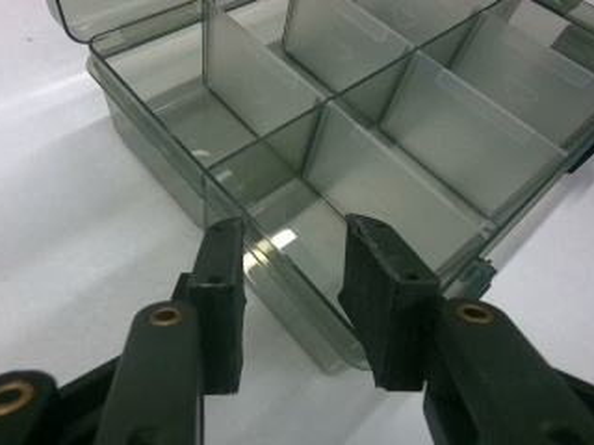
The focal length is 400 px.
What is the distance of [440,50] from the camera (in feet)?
0.572

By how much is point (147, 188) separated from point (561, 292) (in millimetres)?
164

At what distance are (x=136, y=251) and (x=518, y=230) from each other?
152mm

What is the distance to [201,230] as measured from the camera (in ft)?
0.479

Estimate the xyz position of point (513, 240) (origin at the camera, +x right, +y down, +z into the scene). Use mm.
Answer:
(87, 7, 171)

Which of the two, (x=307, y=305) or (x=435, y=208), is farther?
(x=435, y=208)

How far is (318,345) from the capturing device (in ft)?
0.418

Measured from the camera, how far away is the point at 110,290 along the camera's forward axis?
0.421 ft

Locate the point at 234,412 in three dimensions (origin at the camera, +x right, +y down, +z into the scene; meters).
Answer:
(-0.019, 0.057, 0.118)

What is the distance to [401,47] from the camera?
0.157 metres

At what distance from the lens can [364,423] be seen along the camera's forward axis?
0.123 m

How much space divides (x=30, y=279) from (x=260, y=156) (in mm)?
85

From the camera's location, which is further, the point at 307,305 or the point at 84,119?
the point at 84,119

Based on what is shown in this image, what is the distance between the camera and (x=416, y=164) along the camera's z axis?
18.2 centimetres

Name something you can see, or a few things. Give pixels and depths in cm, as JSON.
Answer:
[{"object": "box", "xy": [427, 139], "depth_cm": 17.3}]

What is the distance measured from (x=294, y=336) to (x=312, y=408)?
2.2 centimetres

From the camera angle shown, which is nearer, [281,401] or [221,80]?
[281,401]

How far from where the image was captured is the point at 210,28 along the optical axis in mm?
154
